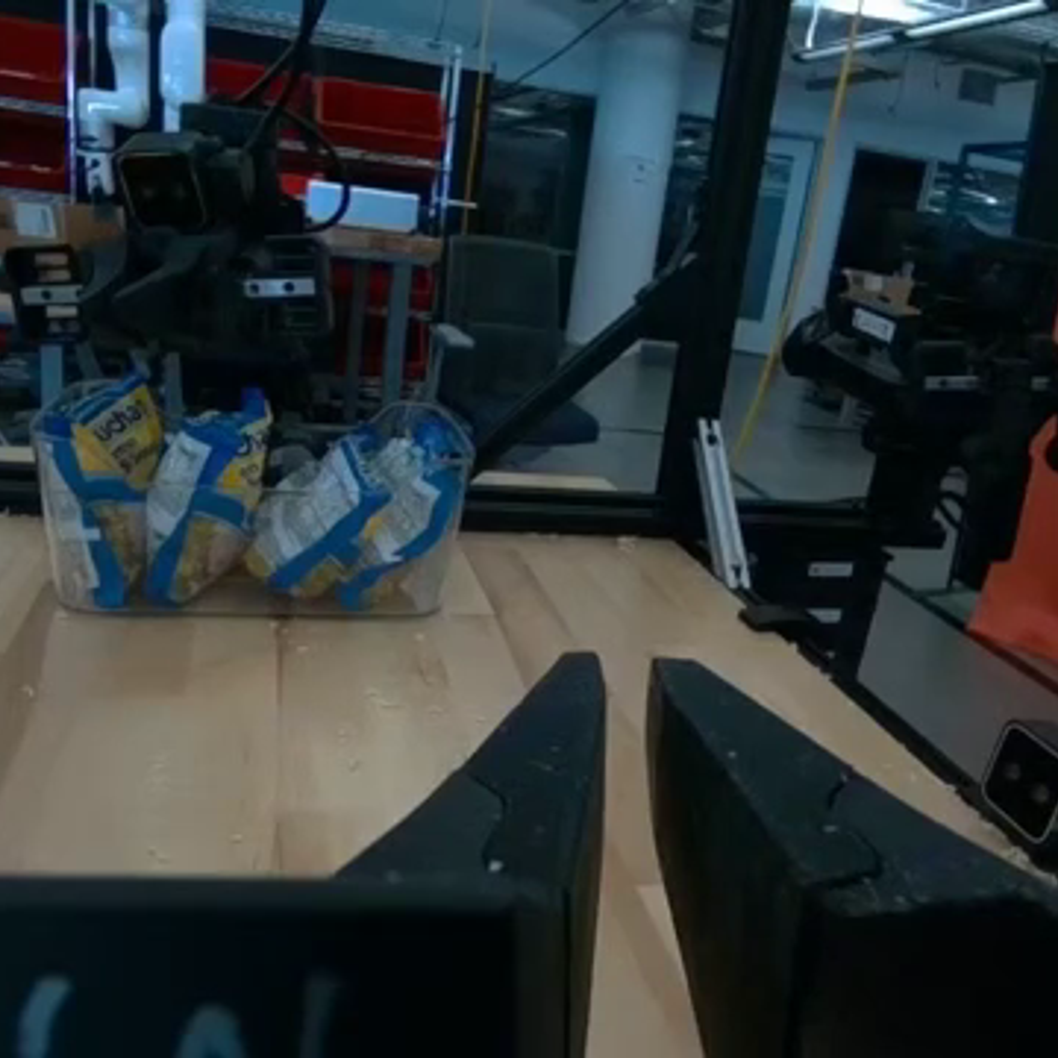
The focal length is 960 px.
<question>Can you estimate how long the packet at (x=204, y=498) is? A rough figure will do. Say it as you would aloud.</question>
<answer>Eleven centimetres</answer>
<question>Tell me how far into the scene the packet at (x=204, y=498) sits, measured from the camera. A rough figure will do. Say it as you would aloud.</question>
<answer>Fifty-four centimetres</answer>
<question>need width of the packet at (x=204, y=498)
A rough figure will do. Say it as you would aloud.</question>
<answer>Six centimetres</answer>
